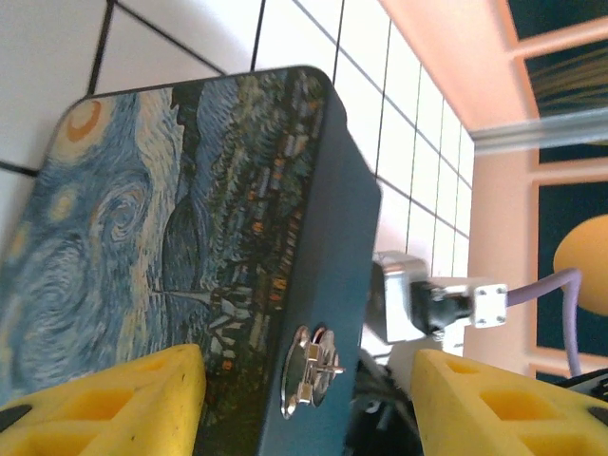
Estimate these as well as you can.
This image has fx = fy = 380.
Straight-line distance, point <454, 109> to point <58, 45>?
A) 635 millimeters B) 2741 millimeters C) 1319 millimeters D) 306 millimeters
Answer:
A)
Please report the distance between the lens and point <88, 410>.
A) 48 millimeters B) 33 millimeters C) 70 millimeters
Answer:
C)
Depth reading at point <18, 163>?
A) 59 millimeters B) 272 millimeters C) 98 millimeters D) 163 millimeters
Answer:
D)
